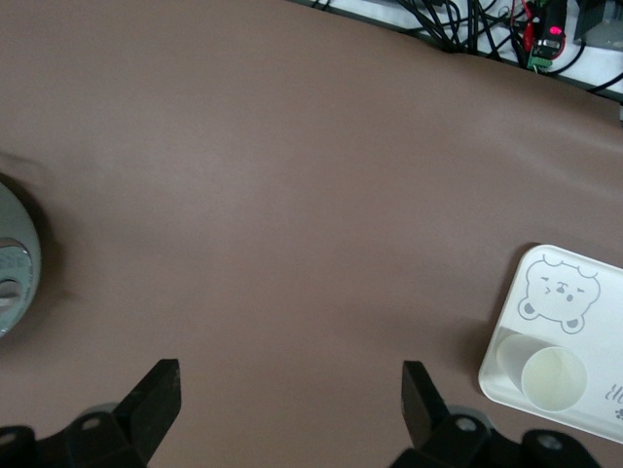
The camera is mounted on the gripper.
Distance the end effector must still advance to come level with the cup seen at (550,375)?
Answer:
269 mm
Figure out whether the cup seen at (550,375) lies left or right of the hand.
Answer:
right
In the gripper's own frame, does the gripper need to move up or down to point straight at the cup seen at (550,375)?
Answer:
down
